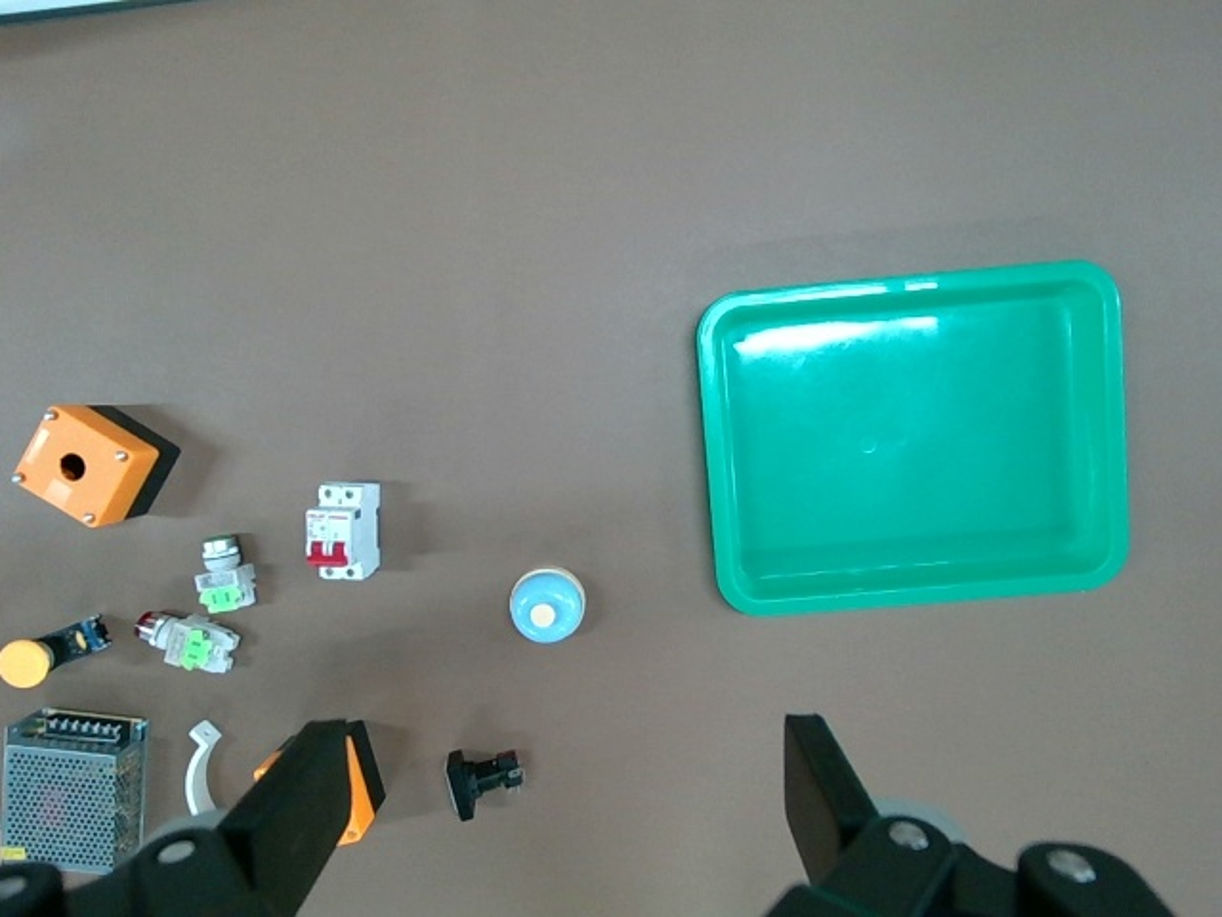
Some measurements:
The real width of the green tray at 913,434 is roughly 33.2 cm.
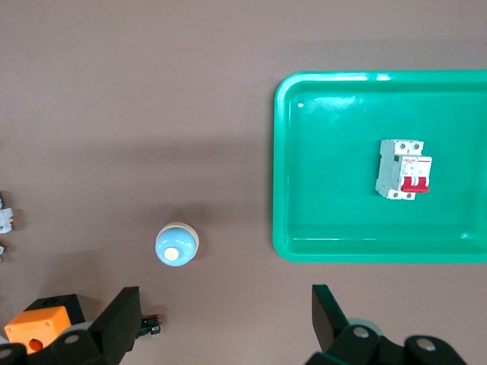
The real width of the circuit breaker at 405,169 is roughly 6.3 cm.
